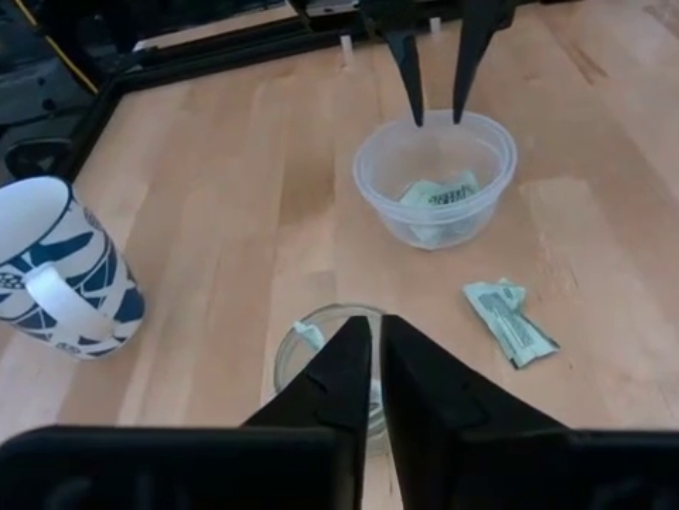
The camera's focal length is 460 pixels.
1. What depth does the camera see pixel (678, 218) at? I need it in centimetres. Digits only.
29.3
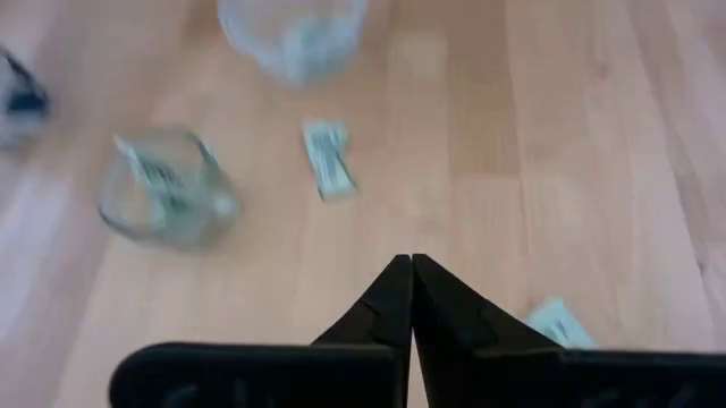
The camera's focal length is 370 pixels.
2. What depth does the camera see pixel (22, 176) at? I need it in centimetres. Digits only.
27.8
